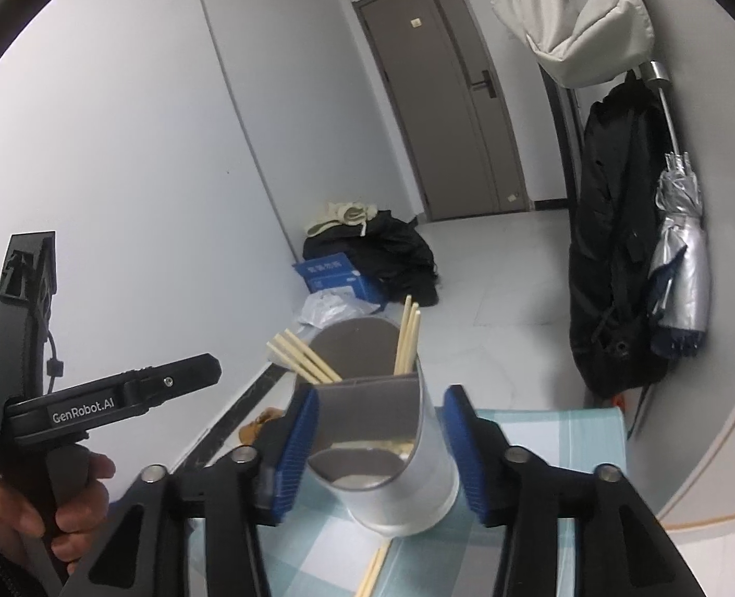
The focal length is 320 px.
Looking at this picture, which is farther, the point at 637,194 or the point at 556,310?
the point at 556,310

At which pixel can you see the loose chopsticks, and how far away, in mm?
[369, 582], 200 mm

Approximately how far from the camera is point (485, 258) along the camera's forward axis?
66.32 inches

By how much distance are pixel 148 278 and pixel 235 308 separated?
37.7cm

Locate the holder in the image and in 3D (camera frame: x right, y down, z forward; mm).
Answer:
(400, 458), at (21, 108, 198)

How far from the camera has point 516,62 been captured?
1567mm

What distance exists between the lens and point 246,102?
1.186 metres

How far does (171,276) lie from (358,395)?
3.216 feet

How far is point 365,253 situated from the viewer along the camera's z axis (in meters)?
1.315

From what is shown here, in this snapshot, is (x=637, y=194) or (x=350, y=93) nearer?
(x=637, y=194)

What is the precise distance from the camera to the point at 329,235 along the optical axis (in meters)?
1.373

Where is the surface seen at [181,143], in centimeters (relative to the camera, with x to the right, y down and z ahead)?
(-69.3, -57.5, 94.7)

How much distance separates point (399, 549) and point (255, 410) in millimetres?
1072

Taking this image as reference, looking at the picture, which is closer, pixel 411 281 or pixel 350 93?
pixel 411 281

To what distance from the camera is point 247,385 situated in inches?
46.69

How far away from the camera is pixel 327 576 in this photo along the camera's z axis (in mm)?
215

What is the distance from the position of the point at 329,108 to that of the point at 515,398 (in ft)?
5.904

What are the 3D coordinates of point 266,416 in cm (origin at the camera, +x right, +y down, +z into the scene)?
(-33.4, 38.2, 96.4)

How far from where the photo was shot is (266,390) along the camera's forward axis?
48.72 inches
